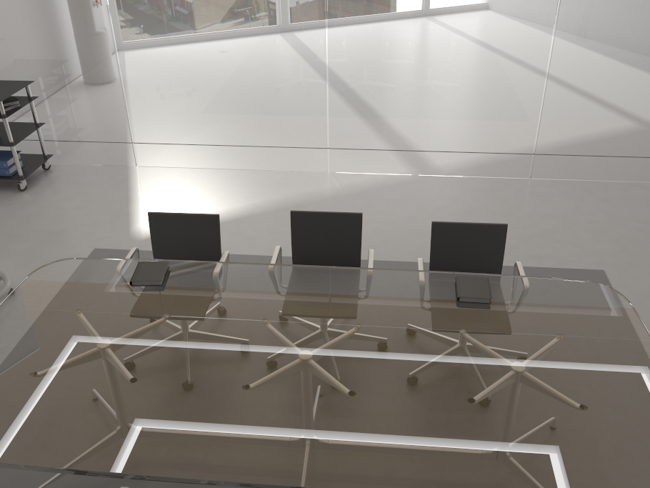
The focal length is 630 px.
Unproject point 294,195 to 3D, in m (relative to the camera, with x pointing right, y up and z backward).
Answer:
(-0.27, 0.43, -5.63)

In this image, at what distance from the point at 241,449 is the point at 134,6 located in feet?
14.3

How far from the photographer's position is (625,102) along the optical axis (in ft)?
17.7

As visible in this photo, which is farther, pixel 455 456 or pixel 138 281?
pixel 138 281

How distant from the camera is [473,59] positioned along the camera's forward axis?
17.5 feet

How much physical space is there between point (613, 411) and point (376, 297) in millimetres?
1149

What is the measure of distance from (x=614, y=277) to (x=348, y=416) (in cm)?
285

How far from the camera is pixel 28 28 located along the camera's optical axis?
5.60 metres

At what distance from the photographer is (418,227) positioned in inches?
201

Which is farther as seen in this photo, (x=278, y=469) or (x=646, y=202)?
(x=646, y=202)

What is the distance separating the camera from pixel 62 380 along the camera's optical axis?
2625 mm

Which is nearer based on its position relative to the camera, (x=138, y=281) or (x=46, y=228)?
(x=138, y=281)

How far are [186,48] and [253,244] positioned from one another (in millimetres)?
1945

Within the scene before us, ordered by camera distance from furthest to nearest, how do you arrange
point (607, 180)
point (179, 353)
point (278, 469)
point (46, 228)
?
point (607, 180), point (46, 228), point (179, 353), point (278, 469)

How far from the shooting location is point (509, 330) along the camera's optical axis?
9.35 ft

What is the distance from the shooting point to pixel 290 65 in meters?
5.53

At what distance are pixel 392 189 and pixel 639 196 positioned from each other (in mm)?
2162

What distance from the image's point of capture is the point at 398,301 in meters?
3.05

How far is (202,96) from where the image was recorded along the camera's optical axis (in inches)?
227

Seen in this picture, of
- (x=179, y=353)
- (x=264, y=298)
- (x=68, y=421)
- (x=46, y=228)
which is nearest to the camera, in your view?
(x=68, y=421)

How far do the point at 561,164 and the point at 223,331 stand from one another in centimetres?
404

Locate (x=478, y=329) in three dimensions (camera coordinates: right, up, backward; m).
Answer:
(0.69, -0.39, -2.86)

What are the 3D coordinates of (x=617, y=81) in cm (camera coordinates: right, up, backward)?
(247, 138, -531)
